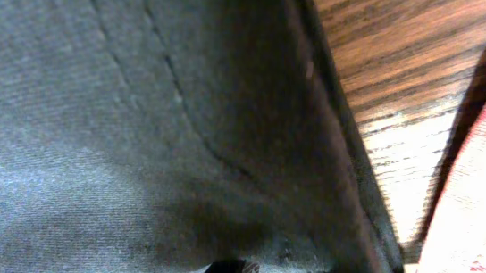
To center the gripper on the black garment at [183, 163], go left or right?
Left.

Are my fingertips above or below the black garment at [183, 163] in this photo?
Below.

